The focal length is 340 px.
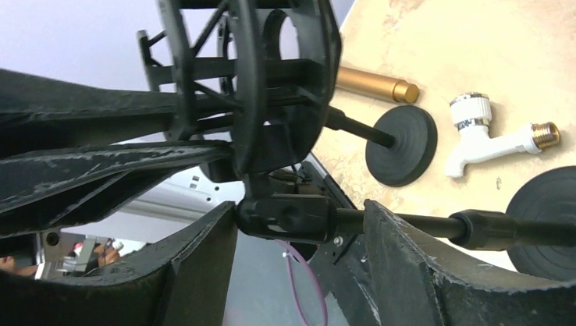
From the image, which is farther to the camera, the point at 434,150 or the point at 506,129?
the point at 434,150

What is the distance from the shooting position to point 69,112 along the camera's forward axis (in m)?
0.11

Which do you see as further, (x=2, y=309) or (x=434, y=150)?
(x=434, y=150)

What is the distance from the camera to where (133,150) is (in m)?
0.12

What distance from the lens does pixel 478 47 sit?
382 millimetres

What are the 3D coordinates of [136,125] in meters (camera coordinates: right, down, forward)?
(-0.053, -0.013, 0.121)

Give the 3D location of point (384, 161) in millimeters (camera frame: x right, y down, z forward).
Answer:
(127, -3, 442)

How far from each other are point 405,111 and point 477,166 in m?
0.12

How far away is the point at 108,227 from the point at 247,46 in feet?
3.27

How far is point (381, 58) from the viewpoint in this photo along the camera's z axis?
0.53 metres

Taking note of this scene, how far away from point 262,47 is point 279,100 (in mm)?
22

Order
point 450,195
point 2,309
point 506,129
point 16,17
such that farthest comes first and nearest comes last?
point 16,17, point 450,195, point 506,129, point 2,309

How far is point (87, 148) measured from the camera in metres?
0.11

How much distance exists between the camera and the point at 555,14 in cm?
31.8

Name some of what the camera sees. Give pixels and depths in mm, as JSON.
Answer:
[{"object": "gold cylinder", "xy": [375, 84], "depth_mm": 479}, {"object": "white tap", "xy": [496, 139], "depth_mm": 318}, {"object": "thin black stand", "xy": [436, 226], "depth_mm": 173}]

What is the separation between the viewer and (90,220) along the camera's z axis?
5.76 inches

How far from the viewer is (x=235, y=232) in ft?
0.46

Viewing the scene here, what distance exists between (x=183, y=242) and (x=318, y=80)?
0.06 m
